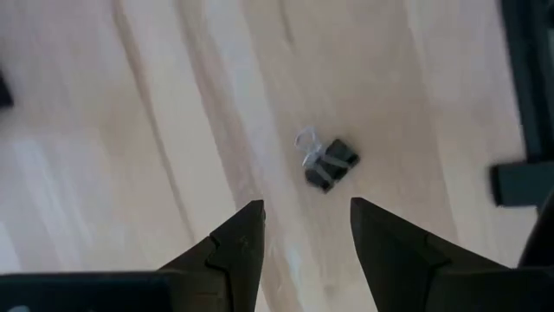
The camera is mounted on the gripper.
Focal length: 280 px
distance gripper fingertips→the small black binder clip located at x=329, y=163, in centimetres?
Approximately 7.2 centimetres
